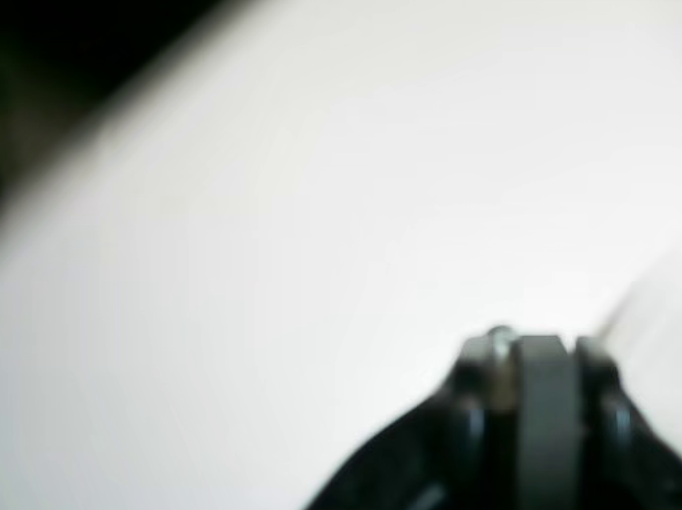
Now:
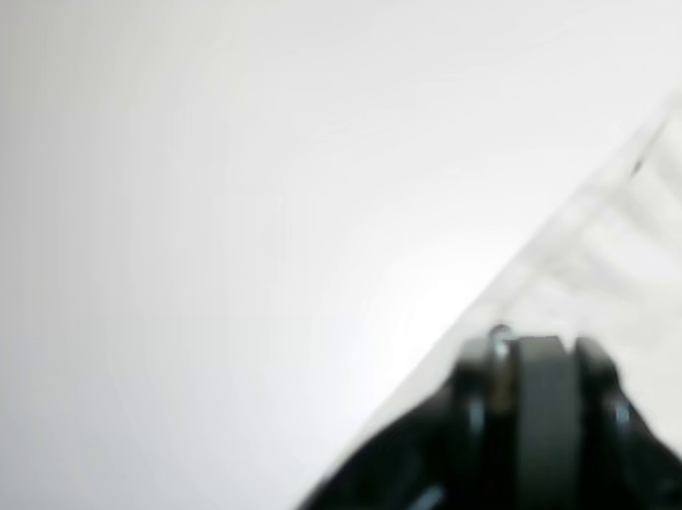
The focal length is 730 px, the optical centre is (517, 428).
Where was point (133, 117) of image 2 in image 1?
[105, 479]
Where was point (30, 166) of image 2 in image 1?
out of view
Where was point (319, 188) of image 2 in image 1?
out of view
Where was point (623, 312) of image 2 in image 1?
out of view
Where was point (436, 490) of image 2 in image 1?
on the gripper
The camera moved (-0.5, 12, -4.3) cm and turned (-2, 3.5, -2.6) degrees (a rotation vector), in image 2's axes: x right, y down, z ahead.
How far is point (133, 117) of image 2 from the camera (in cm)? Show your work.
In image 1: (105, 479)
Lens distortion: small
With the camera's turn undone = (105, 479) rotated by (2, -3.5, 2.6) degrees = (43, 434)
Parallax in y = 434 - 117 = 317 px
Pixels from centre = 434 - 428 = 6 px
Depth = (focal length × move down - pixels from centre × move ahead) / parallax = (730 × 12 - 6 × (-4.3)) / 317 = (8760 - (-25.8)) / 317 = 8785.8 / 317 = 27.7 cm
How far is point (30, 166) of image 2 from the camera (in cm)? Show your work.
In image 1: out of view, so can't triangulate
Depth ≈ 25.5 cm
